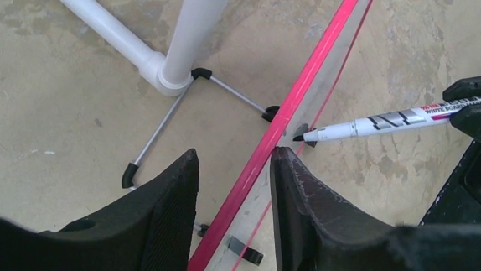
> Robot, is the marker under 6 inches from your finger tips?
yes
